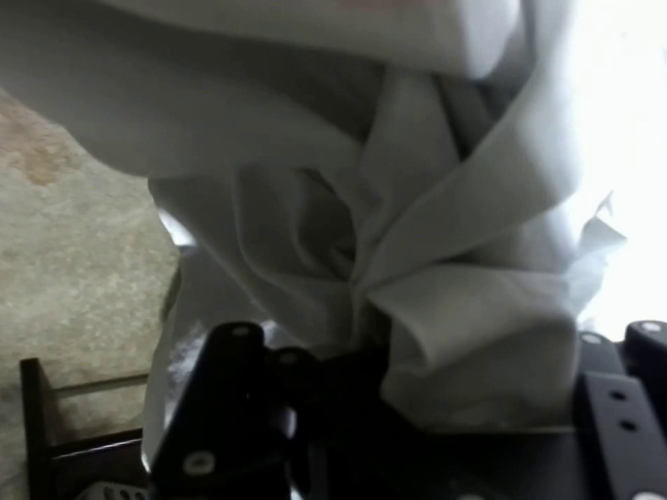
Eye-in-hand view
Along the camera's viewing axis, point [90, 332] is 1.175 meters out.
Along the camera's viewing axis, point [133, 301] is 1.183 meters out.
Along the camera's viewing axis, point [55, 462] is 0.989 meters out.
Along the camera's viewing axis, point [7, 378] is 1.142 meters out.
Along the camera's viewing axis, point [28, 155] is 0.951 meters out.
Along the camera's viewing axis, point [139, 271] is 1.152 meters out.
